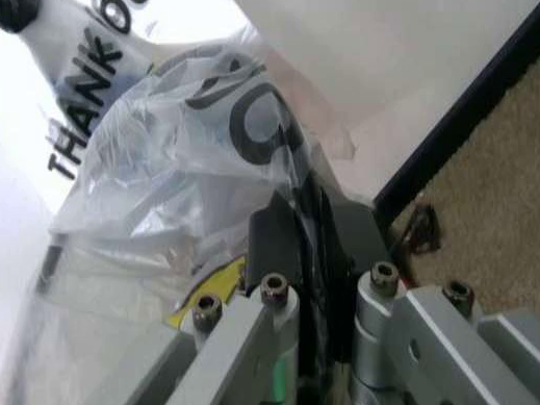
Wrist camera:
Is point (148,156) farther from the camera than point (315,70), or is it the other way around?
Answer:
point (315,70)
the depth at point (473,2), in inches?
Answer:
15.6 inches
What depth does the camera see point (18,15) at, in inches?
Answer:
12.4 inches
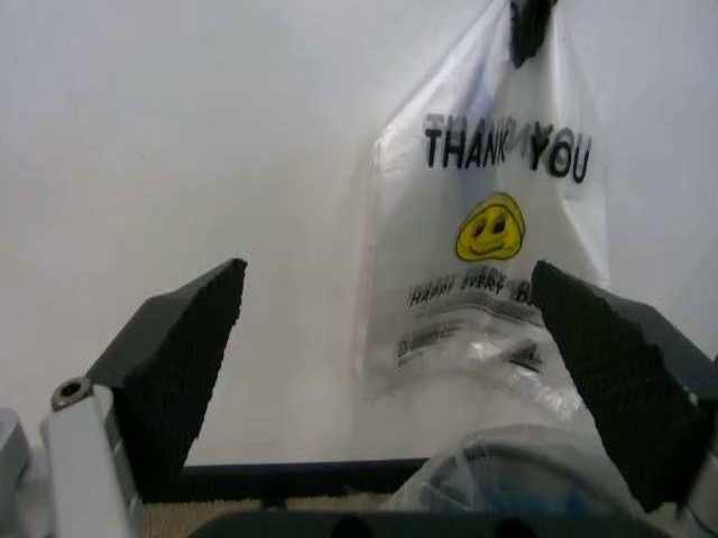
Is point (478,266) farther from the camera than point (82,145), or is it the other way around?
Answer:
point (478,266)
the depth at point (160,49), in inches?
Answer:
13.8 inches
What depth does the camera see point (636,470) at, in inches?
Answer:
3.2 inches
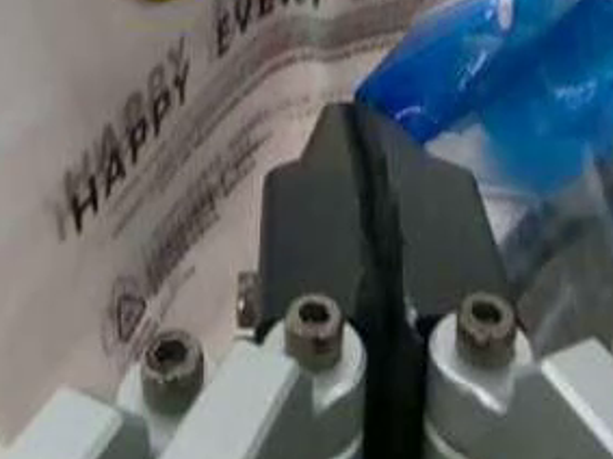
Is point (585,198) farther from the camera than point (189,50), or is it the other way around?
Answer:
point (189,50)
the depth at point (516,202), in inches?
Answer:
5.9 inches
What depth does the camera see point (144,87) at, in inches?
Answer:
11.0 inches
